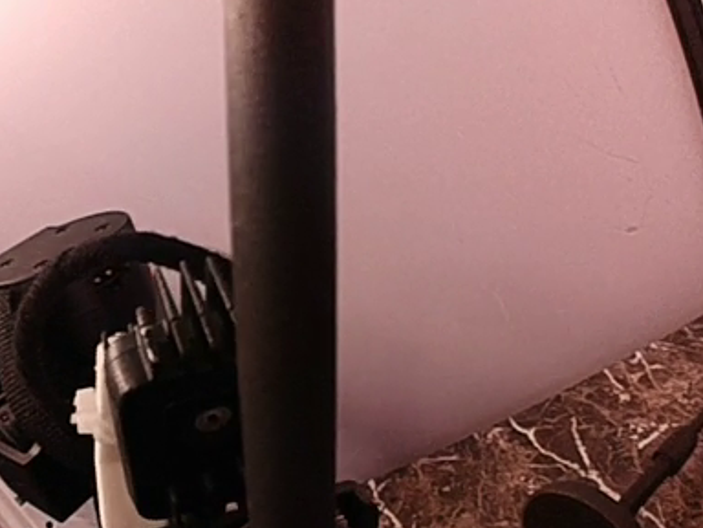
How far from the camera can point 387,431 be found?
0.673m

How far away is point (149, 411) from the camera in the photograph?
100 millimetres

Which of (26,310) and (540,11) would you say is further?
(540,11)

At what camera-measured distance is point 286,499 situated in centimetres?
7.3

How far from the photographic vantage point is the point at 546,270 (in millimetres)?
659

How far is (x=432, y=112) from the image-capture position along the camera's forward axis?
601 millimetres

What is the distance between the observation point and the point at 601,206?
0.652m

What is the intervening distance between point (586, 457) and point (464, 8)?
440 millimetres

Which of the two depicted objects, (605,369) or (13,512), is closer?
(13,512)

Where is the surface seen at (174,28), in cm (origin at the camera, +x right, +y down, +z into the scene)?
(-16.1, -22.3, 54.6)

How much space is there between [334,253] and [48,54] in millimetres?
580

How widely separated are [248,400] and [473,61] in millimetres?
580

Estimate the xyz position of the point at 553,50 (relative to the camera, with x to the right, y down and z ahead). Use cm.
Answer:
(21.0, -22.0, 60.3)

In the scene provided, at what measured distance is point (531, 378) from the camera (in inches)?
27.00

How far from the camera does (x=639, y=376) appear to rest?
0.603 m

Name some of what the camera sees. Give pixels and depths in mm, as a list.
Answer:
- pole (279,235): 66 mm

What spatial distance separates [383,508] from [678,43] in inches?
23.56

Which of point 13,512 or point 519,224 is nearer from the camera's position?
point 13,512
